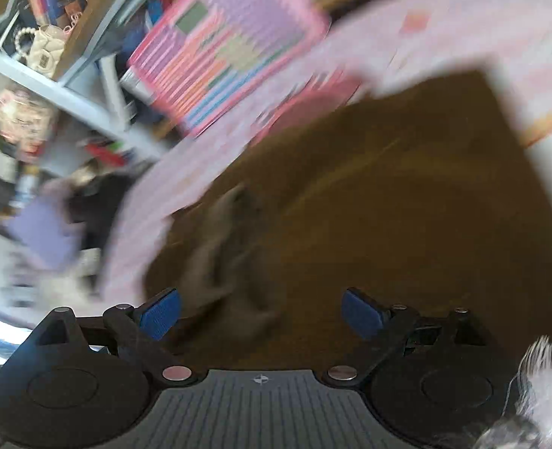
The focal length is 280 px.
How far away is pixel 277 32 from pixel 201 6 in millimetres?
140

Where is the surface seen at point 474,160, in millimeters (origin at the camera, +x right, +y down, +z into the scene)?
(123, -39, 138)

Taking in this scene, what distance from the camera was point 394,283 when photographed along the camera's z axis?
0.495ft

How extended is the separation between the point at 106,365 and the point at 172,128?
0.594 metres

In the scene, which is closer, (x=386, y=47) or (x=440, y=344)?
(x=440, y=344)

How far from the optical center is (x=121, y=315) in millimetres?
78

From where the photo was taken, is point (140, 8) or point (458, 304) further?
point (140, 8)

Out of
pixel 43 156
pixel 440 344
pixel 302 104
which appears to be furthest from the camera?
pixel 43 156

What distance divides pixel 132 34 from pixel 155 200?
0.355 metres

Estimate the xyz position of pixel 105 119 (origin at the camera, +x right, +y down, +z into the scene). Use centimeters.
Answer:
(-36.0, -22.6, 48.9)

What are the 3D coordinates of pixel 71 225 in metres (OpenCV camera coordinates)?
(-0.505, 0.002, 0.564)

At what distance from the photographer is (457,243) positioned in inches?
5.24

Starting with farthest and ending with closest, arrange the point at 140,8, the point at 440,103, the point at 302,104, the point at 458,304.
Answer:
1. the point at 140,8
2. the point at 302,104
3. the point at 440,103
4. the point at 458,304

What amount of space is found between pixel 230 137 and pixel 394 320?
36.6 centimetres

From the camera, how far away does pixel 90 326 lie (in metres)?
0.071

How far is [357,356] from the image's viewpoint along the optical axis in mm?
63

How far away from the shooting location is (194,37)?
383 millimetres

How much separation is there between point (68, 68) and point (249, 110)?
1.454 ft

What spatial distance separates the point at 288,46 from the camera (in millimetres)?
372

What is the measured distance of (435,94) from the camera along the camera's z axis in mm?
168

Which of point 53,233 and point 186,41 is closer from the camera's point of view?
point 186,41

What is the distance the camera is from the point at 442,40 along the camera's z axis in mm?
197

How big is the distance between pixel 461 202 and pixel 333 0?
0.389 meters
